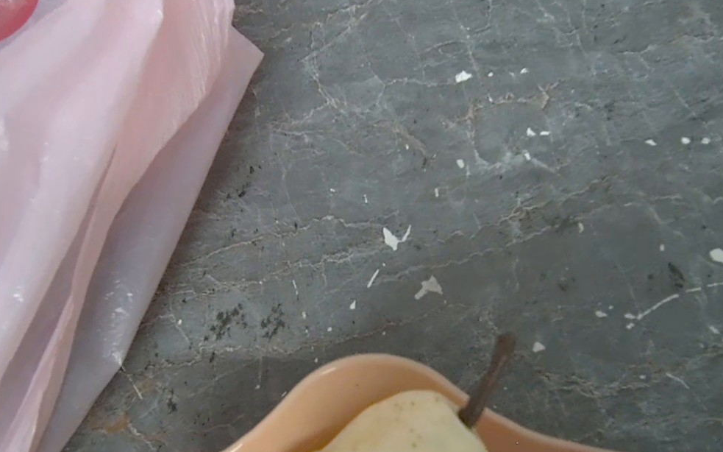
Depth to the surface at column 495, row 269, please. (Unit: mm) 198 mm, roughly.
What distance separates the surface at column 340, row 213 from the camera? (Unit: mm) Roughly 211 mm.
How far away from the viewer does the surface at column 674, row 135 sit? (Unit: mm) 213 mm, roughly.
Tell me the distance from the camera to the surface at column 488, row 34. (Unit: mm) Somewhere near 236 mm.
